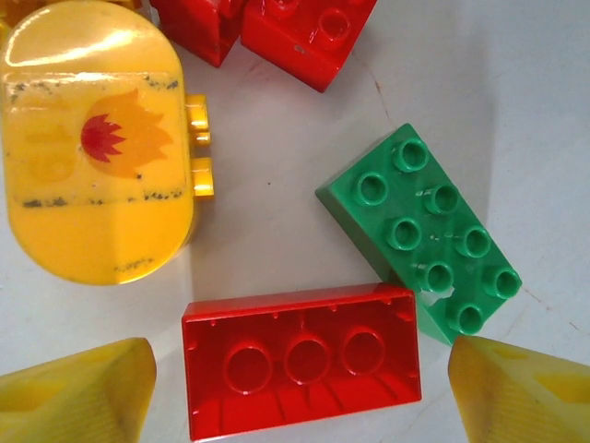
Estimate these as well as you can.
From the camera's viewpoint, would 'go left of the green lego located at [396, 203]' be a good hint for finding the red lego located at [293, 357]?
yes
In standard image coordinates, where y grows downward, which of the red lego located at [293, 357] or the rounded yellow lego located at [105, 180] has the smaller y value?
the rounded yellow lego
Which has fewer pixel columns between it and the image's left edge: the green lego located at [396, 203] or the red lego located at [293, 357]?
the red lego
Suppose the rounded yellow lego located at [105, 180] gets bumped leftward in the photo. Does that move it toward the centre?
no
